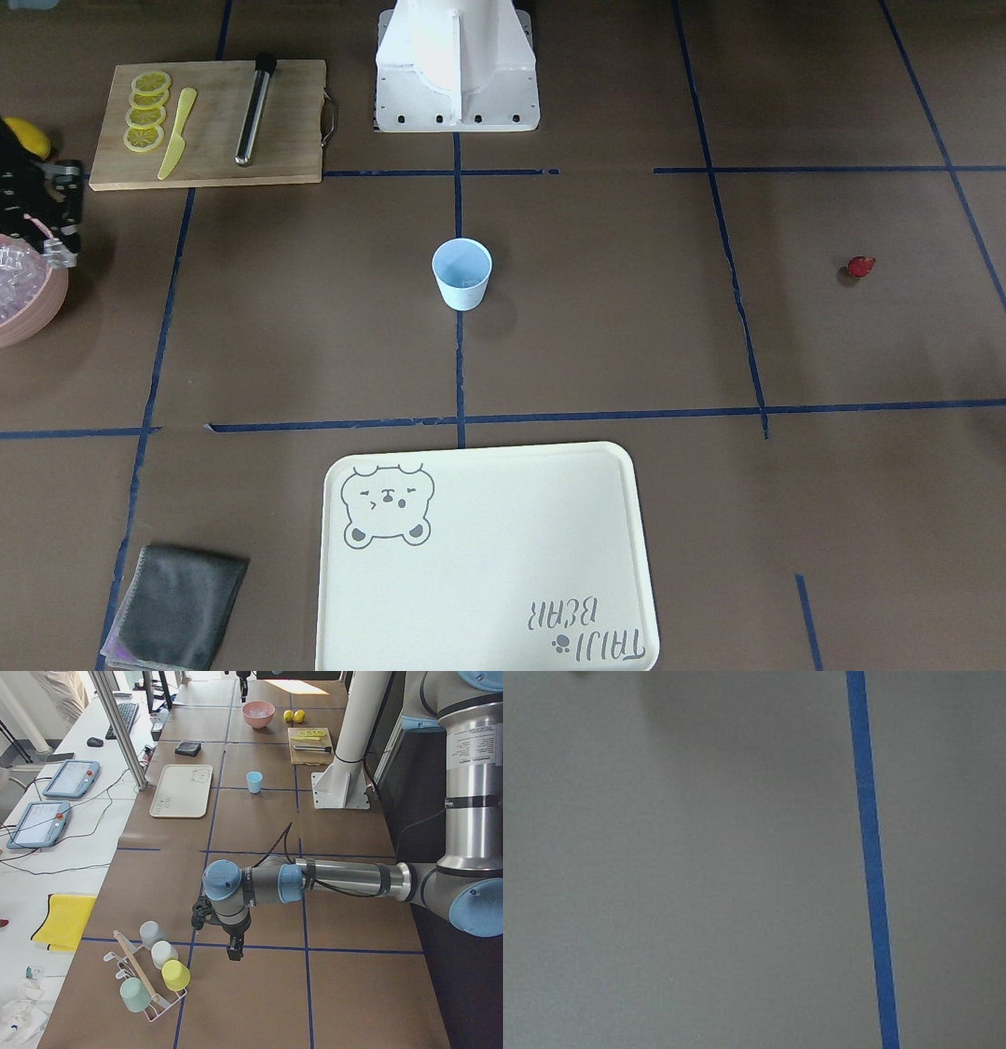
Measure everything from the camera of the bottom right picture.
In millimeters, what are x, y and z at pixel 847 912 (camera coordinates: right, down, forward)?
(52, 30, 345)

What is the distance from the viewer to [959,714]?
0.33m

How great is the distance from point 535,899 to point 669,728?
12.4cm

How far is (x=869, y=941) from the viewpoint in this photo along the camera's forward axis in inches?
13.64

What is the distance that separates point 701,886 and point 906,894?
0.12 meters

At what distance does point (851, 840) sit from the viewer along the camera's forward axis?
1.117 ft

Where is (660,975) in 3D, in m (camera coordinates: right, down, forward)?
(-0.054, 0.067, 0.354)

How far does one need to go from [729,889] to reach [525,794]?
0.13 meters

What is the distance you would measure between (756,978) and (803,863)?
0.235ft

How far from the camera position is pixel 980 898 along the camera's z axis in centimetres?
34.1

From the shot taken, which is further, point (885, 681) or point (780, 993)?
point (780, 993)

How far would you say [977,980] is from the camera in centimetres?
34.6

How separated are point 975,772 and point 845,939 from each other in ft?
0.38

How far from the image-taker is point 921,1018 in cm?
35.0

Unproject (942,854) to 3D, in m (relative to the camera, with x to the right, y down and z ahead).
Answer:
(0.104, -0.003, 0.339)

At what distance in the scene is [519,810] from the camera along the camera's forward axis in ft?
1.14

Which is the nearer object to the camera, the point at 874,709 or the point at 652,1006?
the point at 874,709

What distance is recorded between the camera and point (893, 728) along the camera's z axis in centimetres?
33.3

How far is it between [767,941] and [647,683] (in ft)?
0.52

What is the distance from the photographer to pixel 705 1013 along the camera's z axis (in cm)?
35.5
